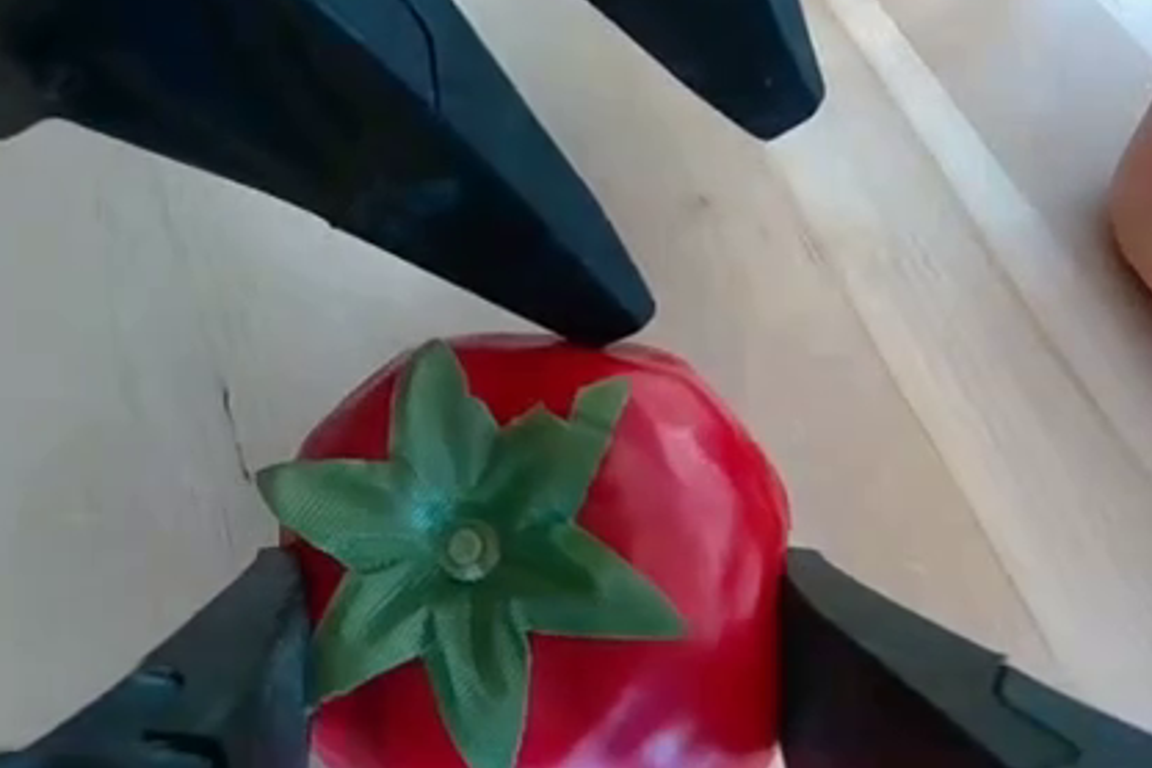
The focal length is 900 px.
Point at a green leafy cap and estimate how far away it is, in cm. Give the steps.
Position in the image: (523, 606)
Edge pixels: (420, 348), (521, 733)
Size in the image = sqrt((521 - 420)^2 + (733 - 348)^2) = 398 px
Physical size: about 4.3 cm
Distance = focal length * physical size / size in the image = 900 * 4.3 / 398 = 9.7 cm
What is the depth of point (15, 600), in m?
0.155
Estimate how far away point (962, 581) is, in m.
0.150
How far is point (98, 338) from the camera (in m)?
0.179
